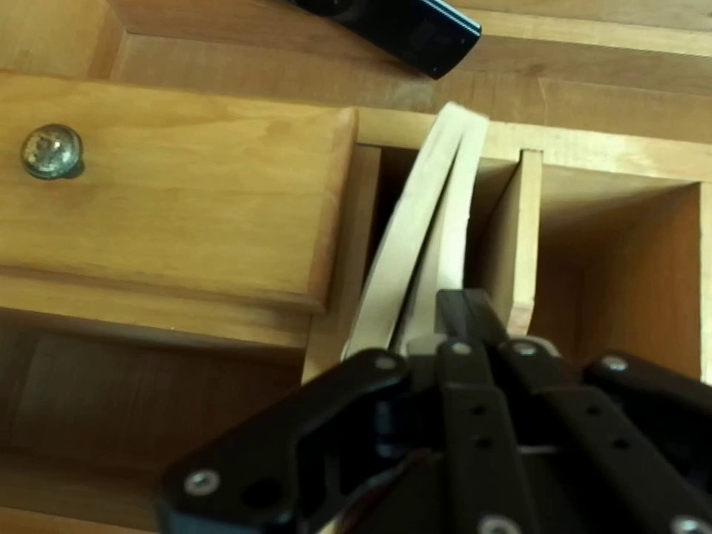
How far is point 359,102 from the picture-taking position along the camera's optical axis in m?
0.392

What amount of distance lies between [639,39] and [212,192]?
0.307m

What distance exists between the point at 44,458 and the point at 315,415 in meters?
0.289

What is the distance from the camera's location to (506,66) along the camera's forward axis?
1.260 ft

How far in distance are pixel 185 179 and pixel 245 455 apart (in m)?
0.138

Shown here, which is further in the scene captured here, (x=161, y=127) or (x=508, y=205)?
(x=508, y=205)

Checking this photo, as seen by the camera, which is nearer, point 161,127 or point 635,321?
point 161,127

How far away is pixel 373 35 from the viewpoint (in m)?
0.355

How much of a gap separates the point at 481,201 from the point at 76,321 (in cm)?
18.8

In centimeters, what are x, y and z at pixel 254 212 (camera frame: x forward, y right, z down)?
(20.1, -3.7, -2.0)

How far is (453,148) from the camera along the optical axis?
0.199 meters

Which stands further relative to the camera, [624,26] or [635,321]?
[624,26]

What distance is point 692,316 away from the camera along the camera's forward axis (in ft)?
0.688

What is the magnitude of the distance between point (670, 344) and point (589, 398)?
5.91 inches

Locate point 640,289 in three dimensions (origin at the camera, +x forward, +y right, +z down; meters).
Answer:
(0.255, 0.134, 0.011)

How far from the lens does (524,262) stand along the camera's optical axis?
211 mm

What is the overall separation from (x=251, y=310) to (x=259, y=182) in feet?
0.159

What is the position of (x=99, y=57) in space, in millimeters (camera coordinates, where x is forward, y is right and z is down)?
(382, -179, -146)

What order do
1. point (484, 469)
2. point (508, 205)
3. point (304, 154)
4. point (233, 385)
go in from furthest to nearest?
point (233, 385), point (508, 205), point (304, 154), point (484, 469)

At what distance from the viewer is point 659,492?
75 millimetres

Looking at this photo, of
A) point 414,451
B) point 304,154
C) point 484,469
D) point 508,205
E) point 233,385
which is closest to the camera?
point 484,469

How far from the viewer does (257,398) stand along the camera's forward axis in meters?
0.338

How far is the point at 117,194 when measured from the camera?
0.204m
